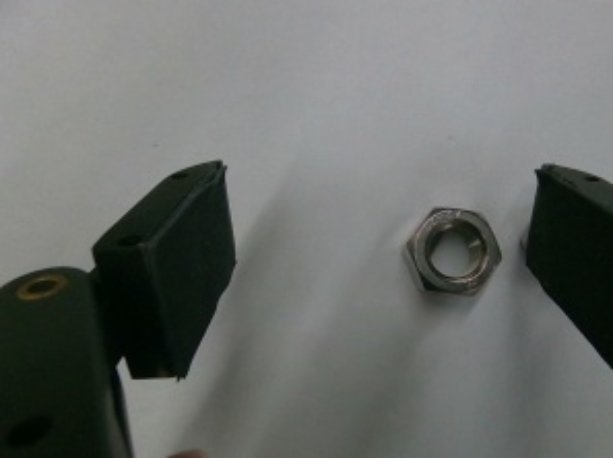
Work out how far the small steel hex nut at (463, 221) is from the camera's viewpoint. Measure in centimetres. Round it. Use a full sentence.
The camera is separated from the small steel hex nut at (463, 221) by 11 centimetres.
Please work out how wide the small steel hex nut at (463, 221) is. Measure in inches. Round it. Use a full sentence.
The real-world width of the small steel hex nut at (463, 221) is close to 1 inch.
